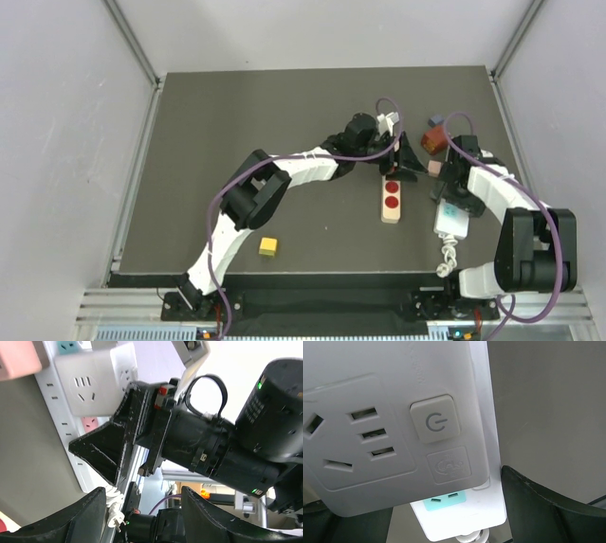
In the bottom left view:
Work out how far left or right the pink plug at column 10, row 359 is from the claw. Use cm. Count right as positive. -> -9.8
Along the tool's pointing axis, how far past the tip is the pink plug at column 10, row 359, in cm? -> 7.1
